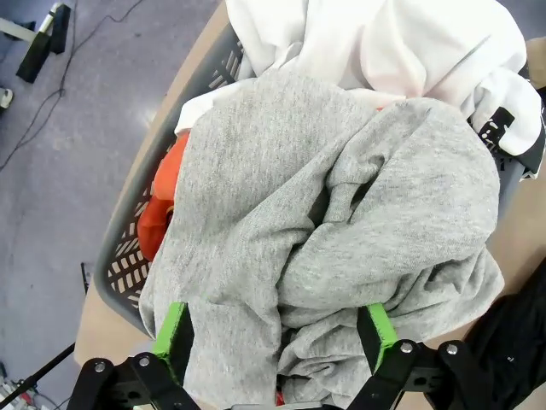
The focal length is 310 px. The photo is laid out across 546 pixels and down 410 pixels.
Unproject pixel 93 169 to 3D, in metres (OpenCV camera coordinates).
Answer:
(-0.802, -0.162, 1.220)

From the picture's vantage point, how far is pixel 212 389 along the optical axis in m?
0.156

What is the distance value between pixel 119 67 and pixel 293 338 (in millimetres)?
1407

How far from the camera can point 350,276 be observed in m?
0.120

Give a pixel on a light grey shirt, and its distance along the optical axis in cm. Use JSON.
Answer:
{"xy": [342, 231], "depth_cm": 13.1}

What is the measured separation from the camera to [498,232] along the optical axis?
293mm

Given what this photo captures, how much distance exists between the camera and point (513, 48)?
140 millimetres

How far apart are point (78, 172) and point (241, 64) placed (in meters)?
1.348

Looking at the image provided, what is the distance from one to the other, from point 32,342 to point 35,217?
2.776 ft

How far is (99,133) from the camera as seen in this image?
47.39 inches

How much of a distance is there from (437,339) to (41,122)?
68.80 inches

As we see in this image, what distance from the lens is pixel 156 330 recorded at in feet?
0.567

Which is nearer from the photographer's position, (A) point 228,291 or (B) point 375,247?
(B) point 375,247

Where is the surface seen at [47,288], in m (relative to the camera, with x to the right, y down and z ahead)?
(-1.212, 0.446, 1.309)

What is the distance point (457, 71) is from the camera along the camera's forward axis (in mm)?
172

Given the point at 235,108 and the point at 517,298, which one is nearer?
the point at 235,108

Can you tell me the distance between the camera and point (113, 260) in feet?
0.683

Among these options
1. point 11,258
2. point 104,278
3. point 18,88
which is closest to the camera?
point 104,278
